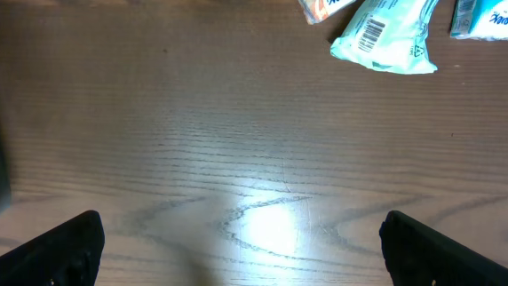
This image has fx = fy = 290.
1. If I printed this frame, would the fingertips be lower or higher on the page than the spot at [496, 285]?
Higher.
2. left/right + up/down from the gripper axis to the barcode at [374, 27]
Right 10.2 centimeters and up 4.5 centimeters.
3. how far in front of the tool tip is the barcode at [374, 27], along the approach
Around 15.7 centimeters.
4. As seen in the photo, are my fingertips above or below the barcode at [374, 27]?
Below.
